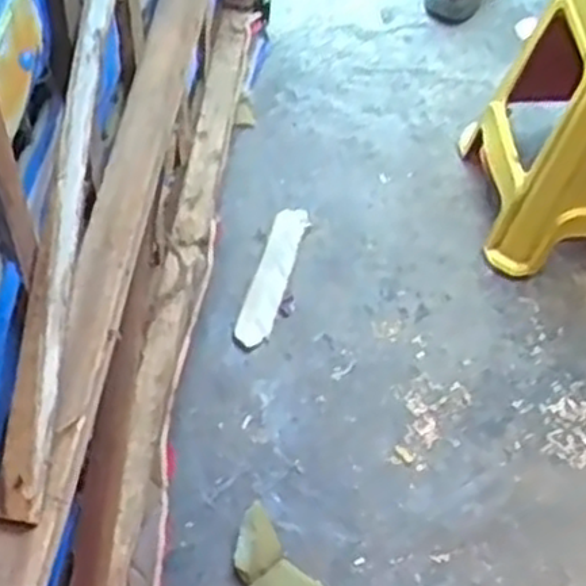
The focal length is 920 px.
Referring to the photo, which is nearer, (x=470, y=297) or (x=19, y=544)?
(x=19, y=544)

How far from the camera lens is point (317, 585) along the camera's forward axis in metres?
1.412

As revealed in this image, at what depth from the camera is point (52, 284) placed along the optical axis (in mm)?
899

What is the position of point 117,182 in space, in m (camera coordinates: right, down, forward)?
(-0.217, -0.133, 1.152)

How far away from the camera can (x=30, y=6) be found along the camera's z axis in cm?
87.4

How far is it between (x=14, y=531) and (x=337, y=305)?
98.3 centimetres

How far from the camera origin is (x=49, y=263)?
90.0cm

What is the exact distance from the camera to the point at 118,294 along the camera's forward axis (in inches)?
40.91

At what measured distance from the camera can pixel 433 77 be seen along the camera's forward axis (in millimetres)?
1943

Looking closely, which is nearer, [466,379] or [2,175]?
[2,175]

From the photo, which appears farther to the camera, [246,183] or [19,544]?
[246,183]

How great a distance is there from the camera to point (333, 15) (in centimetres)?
203.2

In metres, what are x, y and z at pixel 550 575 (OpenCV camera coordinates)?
(0.428, 0.471, 1.524)

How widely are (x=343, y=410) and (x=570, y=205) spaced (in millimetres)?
519

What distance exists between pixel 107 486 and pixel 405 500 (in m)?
0.572

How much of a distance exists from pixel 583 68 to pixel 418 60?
1.737 ft

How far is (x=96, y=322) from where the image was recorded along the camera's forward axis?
99.7 cm

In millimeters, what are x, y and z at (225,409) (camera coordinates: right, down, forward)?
(-117, 201, 1580)

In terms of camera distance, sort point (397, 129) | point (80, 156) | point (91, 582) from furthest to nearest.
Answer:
1. point (397, 129)
2. point (91, 582)
3. point (80, 156)

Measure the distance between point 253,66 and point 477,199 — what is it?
520 mm

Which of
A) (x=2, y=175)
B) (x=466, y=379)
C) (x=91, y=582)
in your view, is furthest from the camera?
(x=466, y=379)

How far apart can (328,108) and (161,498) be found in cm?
94.2

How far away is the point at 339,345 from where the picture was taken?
1686mm
